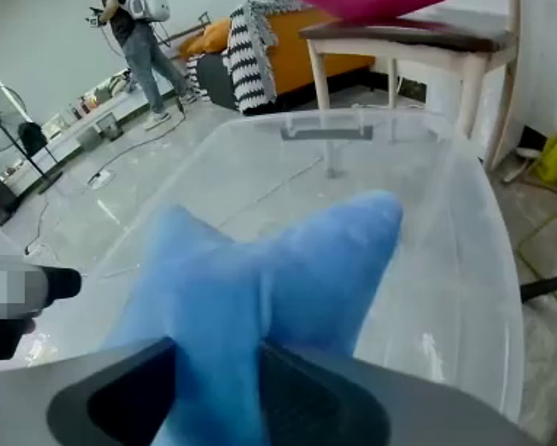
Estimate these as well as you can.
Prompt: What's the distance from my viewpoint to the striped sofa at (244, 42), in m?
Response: I'd estimate 0.724 m.

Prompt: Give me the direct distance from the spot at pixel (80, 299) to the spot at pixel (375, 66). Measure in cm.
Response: About 147.5 cm.

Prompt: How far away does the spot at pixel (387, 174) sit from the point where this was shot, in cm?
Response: Approximately 40.6 cm.

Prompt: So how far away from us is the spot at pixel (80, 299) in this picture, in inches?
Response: The spot at pixel (80, 299) sits about 7.7 in away.

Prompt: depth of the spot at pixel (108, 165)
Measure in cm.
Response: It's 134.9 cm away.

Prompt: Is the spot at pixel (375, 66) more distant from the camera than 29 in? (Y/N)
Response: Y

